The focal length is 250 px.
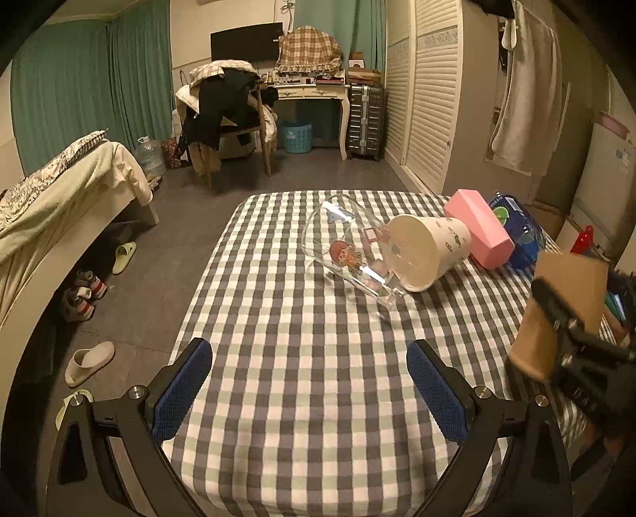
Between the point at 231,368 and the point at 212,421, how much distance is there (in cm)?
4.5

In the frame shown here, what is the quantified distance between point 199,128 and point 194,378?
1.56 metres

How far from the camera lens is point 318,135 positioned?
2.20 m

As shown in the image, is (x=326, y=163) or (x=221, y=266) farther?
(x=326, y=163)

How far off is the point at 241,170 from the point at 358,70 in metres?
1.35

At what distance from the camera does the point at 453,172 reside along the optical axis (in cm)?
95.9

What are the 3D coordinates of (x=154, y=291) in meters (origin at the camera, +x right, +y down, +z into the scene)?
(-0.672, 0.082, 0.908)

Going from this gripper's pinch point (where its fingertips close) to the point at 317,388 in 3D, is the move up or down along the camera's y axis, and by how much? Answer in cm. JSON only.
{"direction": "down", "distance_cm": 4.6}

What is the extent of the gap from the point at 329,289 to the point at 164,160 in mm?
2684

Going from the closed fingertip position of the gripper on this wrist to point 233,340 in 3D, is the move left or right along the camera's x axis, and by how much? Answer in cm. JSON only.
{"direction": "left", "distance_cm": 6.1}

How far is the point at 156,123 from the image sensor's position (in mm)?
2172

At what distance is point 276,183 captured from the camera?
1.66 meters

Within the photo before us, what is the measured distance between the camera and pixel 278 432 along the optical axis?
0.442 feet

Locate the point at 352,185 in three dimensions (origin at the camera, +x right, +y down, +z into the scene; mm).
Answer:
(302, -610, 1619)

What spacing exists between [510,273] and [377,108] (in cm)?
203.4

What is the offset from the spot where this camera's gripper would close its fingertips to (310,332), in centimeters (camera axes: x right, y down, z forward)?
(0.1, 1.3, 6.2)

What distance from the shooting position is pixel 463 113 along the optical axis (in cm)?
74.9

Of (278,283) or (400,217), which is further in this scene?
(278,283)

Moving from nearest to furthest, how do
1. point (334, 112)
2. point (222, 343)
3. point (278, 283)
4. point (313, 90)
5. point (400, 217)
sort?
1. point (222, 343)
2. point (400, 217)
3. point (278, 283)
4. point (313, 90)
5. point (334, 112)

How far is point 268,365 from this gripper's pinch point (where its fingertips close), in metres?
0.06

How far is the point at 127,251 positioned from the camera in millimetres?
1073

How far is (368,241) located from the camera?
19.5cm

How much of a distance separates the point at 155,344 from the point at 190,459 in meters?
0.78

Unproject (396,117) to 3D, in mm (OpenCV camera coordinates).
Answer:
(733, -1297, 1653)

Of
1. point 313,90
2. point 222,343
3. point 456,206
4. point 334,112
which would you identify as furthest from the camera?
point 334,112

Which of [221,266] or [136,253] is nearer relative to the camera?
[221,266]

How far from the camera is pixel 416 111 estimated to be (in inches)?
51.02
